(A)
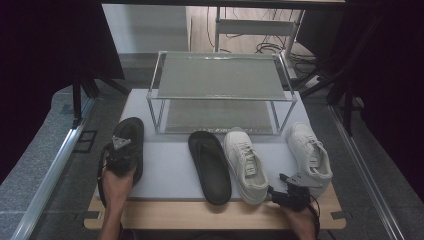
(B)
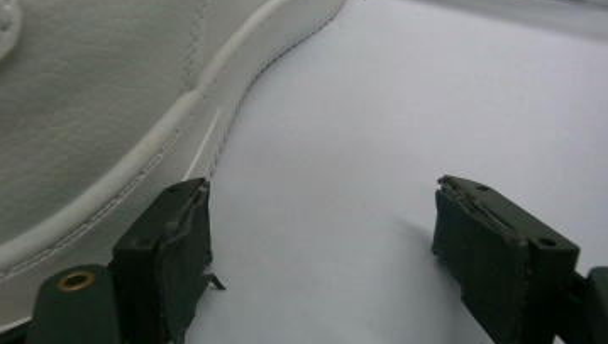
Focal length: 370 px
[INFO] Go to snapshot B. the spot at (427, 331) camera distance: 94 mm
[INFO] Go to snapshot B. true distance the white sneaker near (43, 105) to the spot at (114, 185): 23 mm
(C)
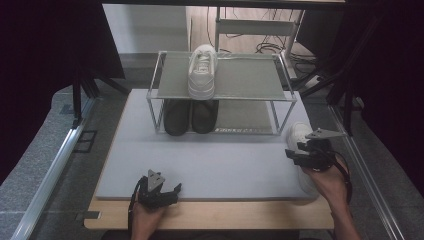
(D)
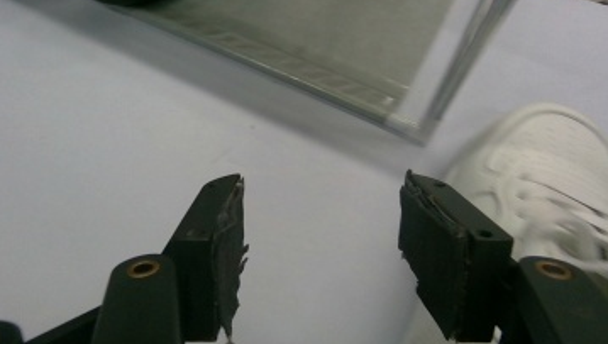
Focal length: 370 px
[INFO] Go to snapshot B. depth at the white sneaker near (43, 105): 60 mm
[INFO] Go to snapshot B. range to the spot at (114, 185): 78 mm
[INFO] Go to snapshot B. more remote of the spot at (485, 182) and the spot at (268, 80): the spot at (268, 80)
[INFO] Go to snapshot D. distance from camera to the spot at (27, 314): 202 mm
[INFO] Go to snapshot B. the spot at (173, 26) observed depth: 81 mm
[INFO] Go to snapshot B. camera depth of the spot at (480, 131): 141 mm
